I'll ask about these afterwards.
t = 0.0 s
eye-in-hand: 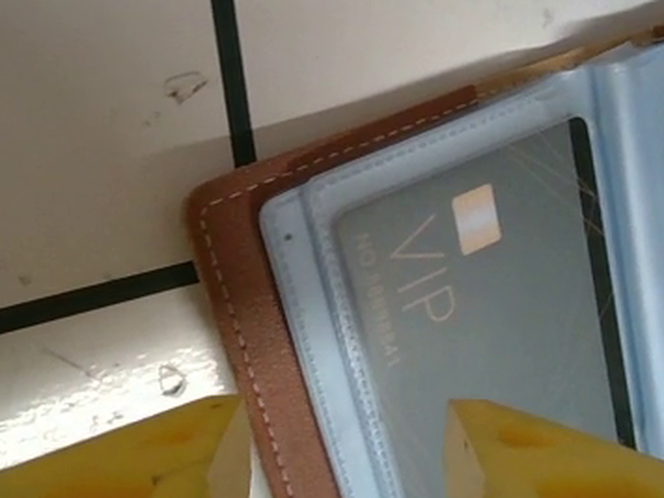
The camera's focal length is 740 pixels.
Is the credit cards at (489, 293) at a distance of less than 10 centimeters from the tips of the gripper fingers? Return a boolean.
True
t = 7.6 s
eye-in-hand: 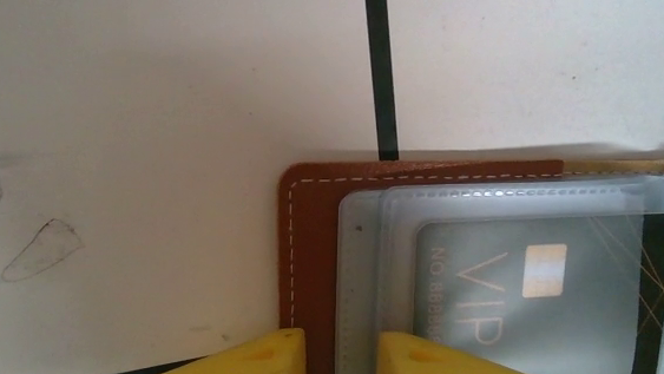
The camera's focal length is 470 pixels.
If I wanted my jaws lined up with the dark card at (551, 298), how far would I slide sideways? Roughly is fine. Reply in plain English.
4 centimeters to the right to line up with the dark card at (551, 298).
